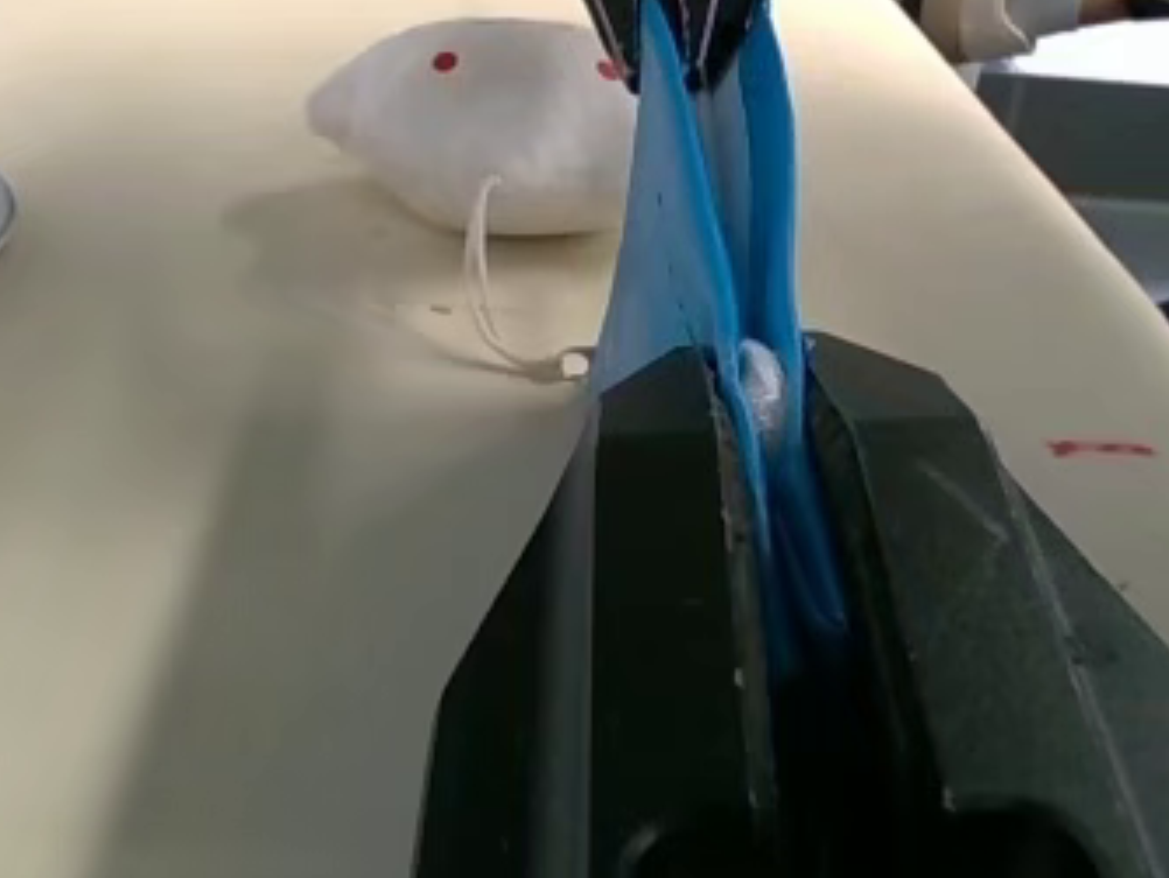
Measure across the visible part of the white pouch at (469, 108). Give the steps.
True span ≈ 4.7 cm
Edges: (469, 19), (469, 225)
Span in pixels = 225 - 19 = 206 px
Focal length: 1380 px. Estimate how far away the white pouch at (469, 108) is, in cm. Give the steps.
Depth = focal length × true span / span in pixels = 1380 × 4.7 / 206 = 31.5 cm
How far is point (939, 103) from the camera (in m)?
0.437
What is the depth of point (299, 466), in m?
0.227
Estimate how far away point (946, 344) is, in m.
0.287
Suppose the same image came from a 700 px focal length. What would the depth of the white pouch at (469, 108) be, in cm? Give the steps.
Depth = focal length × true span / span in pixels = 700 × 4.7 / 206 = 16.0 cm
